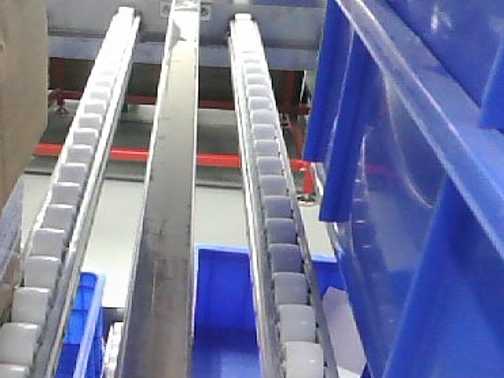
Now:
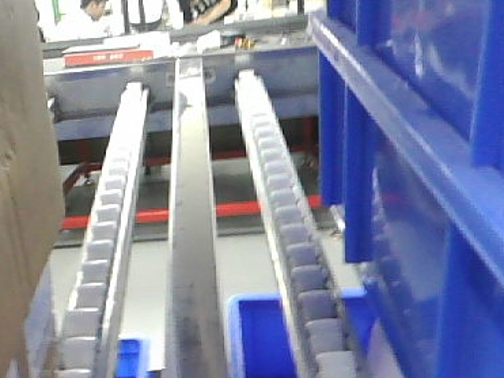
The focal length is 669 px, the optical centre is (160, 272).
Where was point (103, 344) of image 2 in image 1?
[66, 267]
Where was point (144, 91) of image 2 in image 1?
[136, 18]
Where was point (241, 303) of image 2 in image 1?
[201, 253]
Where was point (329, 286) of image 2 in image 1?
[299, 242]
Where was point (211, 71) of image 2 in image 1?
[207, 8]
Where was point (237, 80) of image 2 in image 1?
[232, 22]
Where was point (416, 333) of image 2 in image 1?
[381, 296]
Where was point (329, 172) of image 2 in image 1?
[317, 126]
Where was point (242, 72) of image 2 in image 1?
[238, 15]
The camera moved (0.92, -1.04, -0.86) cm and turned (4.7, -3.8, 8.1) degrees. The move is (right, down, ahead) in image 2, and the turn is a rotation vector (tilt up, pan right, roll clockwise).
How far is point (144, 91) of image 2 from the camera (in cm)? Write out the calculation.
Match in image 1: (136, 18)
Lens distortion: small
Corrected for the turn = (136, 18) rotated by (-4.7, 3.8, -8.1) degrees = (150, 82)
Shift in y = 82 - 91 = -9 px, too small to triangulate
Depth ≈ 99.6 cm
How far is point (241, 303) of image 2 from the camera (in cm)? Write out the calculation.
Match in image 1: (201, 253)
Lens distortion: small
Corrected for the turn = (201, 253) rotated by (-4.7, 3.8, -8.1) degrees = (246, 299)
Shift in x = 246 - 241 = 5 px, too small to triangulate
Depth ≈ 111.2 cm
